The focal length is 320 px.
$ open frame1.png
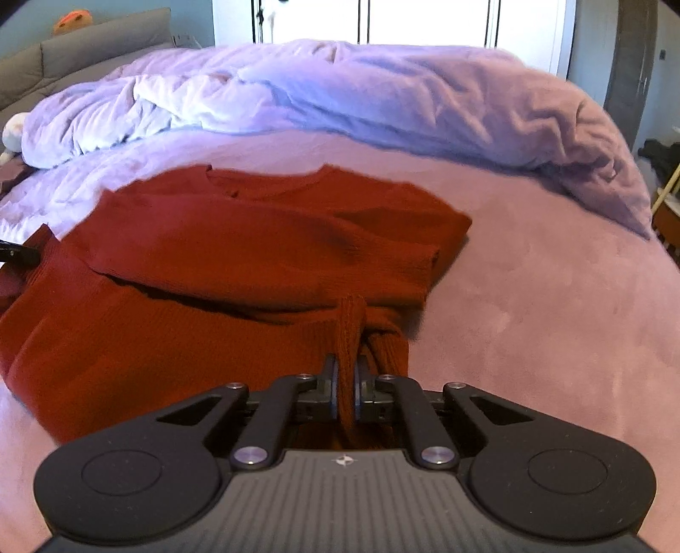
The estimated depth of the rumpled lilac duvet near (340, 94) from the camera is 44.8 centimetres.
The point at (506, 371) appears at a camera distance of 17.5 centimetres.
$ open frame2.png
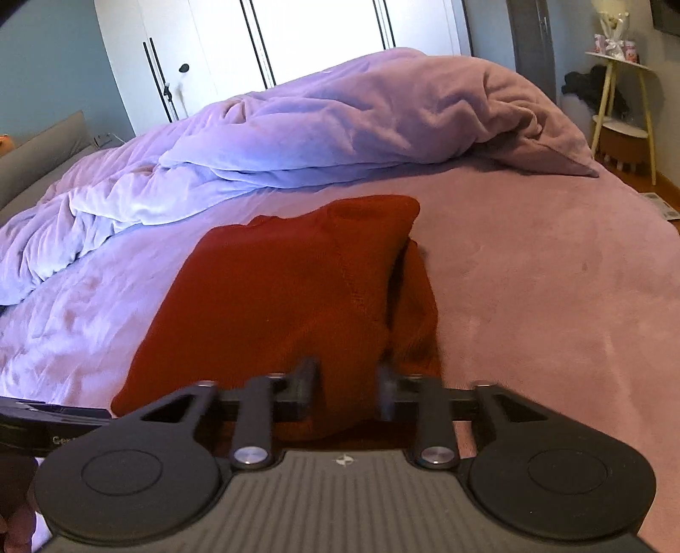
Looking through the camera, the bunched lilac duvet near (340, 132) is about 42.0 centimetres away.
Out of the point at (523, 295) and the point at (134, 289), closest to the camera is the point at (523, 295).
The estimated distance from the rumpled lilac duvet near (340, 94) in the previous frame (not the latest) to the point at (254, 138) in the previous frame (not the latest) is 17.1 centimetres.
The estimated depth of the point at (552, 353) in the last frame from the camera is 17.2 centimetres.
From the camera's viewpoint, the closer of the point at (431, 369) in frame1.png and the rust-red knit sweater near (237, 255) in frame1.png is the point at (431, 369) in frame1.png.
